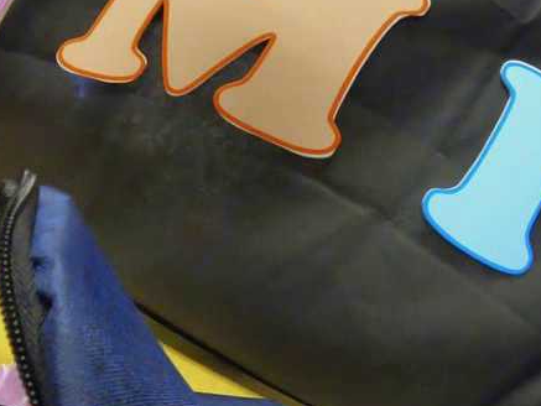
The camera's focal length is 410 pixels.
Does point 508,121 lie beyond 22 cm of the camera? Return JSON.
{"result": true}
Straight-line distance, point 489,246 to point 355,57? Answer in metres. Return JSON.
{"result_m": 0.30}
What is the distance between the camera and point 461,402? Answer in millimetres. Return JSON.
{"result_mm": 460}
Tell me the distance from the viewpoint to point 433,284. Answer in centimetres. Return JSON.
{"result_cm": 45}
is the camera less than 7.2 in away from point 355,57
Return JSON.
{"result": false}
